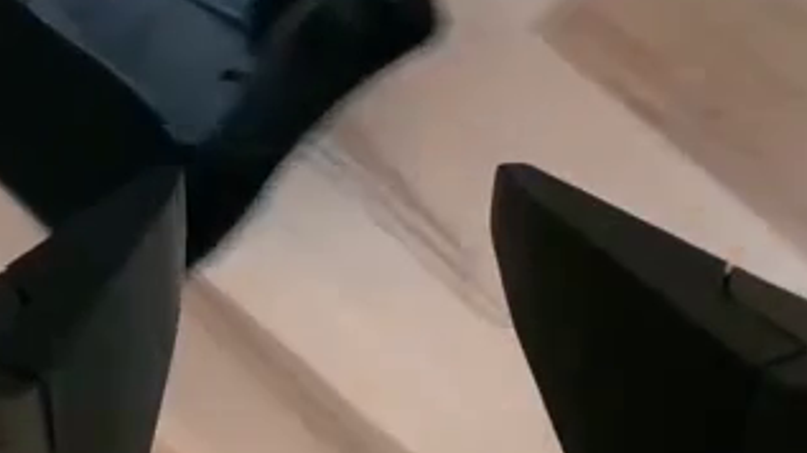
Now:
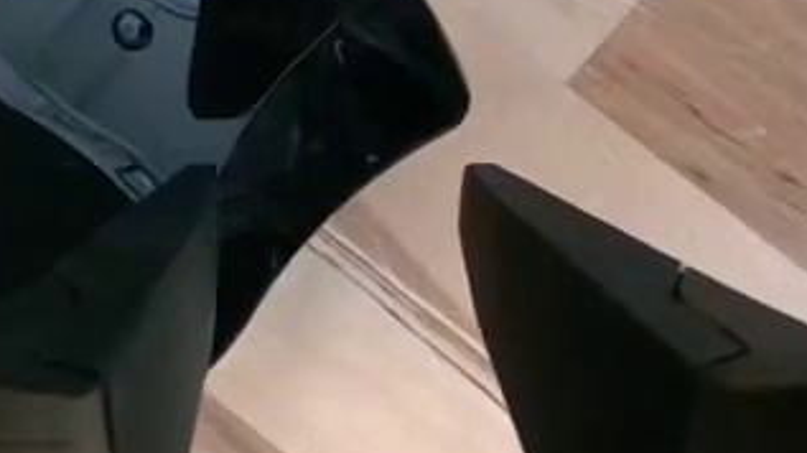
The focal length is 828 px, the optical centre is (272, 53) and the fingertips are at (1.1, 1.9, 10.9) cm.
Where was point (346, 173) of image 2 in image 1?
[330, 87]
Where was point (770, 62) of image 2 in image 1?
[701, 14]
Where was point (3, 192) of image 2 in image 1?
[56, 102]
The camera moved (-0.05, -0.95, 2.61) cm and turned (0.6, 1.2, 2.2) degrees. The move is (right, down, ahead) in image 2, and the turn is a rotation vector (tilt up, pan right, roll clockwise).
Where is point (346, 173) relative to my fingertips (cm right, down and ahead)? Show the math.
Same point in image 1: (330, 87)
Lens distortion: small
With the camera's turn undone = (330, 87) rotated by (-0.6, -1.2, -2.2) degrees = (314, 94)
Disparity in y = 94 - 173 = -79 px
Pixels from centre = 94 - 53 = 41 px
Depth = (focal length × move down - pixels from centre × move ahead) / disparity = (828 × (-0.95) - 41 × 2.61) / (-79) = (-786.6 - 107.01) / (-79) = -893.61 / (-79) = 11.3 cm
Right of the camera = (x - centre x) × depth / focal length = (346 - 272) × 11.3 / 828 = 1.0 cm
Down from the camera = (y - centre y) × depth / focal length = (173 - 53) × 11.3 / 828 = 1.6 cm
From the fingertips = (right, down, depth) - fingertips = (1.0, 1.6, 11.3) - (1.1, 1.9, 10.9) = (-0.1, -0.3, 0.4) cm
Between the fingers? yes
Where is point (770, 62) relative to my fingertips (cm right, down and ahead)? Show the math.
Same point in image 1: (701, 14)
Lens distortion: small
With the camera's turn undone = (701, 14) rotated by (-0.6, -1.2, -2.2) degrees = (677, 7)
Disparity in x = 677 - 770 = -93 px
Pixels from centre = 677 - 272 = 405 px
Depth = (focal length × move right - pixels from centre × move ahead) / disparity = (828 × (-0.05) - 405 × 2.61) / (-93) = (-41.4 - 1057.05) / (-93) = -1098.45 / (-93) = 11.8 cm
Right of the camera = (x - centre x) × depth / focal length = (770 - 272) × 11.8 / 828 = 7.1 cm
Down from the camera = (y - centre y) × depth / focal length = (62 - 53) × 11.8 / 828 = 0.1 cm
From the fingertips = (right, down, depth) - fingertips = (7.1, 0.1, 11.8) - (1.1, 1.9, 10.9) = (6.0, -1.8, 0.9) cm
Between the fingers? no
